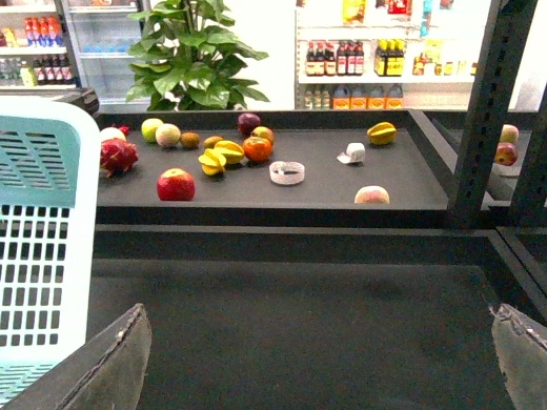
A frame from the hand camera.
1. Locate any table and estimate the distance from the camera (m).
x=288, y=353, 0.624 m
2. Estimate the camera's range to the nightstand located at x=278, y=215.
Nightstand not visible.
